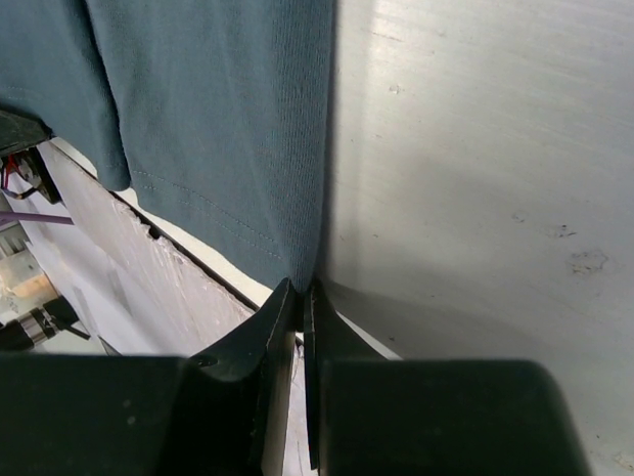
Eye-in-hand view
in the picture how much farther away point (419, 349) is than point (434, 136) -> About 38 mm
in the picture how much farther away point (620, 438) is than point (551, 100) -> About 23 mm
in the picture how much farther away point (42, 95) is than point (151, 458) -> About 206 mm
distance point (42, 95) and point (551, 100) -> About 268 mm
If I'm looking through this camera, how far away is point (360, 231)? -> About 118 mm
